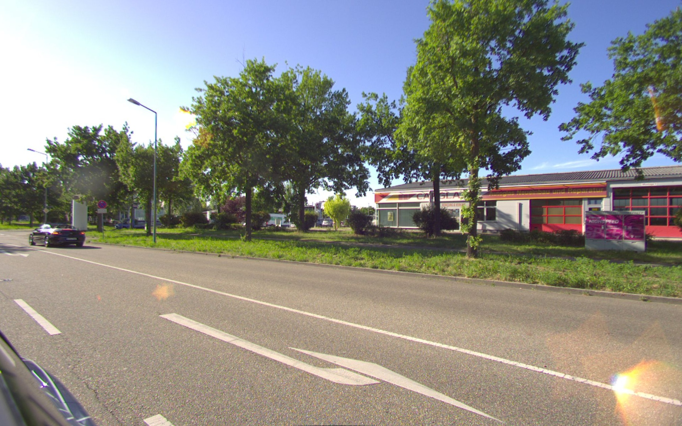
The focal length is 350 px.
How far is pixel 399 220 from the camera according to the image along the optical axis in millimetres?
36076

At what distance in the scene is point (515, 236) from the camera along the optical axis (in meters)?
19.1

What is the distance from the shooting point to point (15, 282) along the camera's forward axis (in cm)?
868

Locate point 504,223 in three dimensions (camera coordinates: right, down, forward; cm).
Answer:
(1401, 95, 2937)

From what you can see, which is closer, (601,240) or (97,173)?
(601,240)

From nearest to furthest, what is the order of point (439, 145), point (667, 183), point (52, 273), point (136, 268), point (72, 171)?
point (52, 273), point (136, 268), point (439, 145), point (667, 183), point (72, 171)

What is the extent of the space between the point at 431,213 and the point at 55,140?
35.9 meters

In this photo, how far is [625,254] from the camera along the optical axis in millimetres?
14010

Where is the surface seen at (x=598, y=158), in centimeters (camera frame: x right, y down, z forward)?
(1141, -227, 1541)

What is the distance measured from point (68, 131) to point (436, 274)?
3671 centimetres

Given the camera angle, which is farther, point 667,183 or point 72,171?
point 72,171

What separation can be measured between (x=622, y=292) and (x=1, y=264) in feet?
61.6

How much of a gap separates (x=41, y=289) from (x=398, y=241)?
17.1 m

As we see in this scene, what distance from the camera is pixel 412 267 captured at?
1141 centimetres

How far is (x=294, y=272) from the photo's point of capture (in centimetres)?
1144

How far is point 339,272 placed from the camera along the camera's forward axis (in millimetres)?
11523

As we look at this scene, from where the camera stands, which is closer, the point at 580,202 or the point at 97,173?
the point at 580,202

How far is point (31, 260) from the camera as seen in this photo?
14016 millimetres

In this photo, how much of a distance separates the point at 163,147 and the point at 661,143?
2925cm

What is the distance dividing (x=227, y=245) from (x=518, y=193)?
23.0 metres

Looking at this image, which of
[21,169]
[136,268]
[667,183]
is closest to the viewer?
[136,268]

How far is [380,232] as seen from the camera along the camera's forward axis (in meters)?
24.5

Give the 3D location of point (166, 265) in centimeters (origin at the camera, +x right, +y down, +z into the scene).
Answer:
(-623, 190, 1301)
